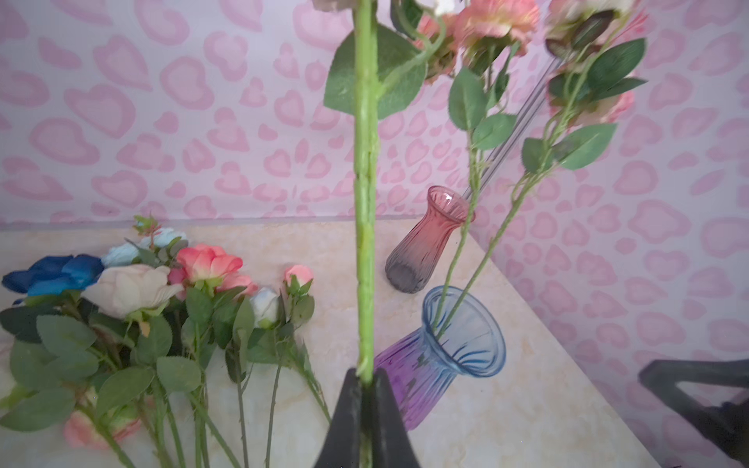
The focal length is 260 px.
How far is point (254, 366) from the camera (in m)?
0.392
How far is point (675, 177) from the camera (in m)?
0.527
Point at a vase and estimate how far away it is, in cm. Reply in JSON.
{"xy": [412, 260], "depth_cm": 54.9}
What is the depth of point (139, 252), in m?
0.369
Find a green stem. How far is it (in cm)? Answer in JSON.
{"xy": [279, 364], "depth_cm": 39.7}
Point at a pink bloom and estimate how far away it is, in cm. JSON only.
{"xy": [204, 260], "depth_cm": 38.9}
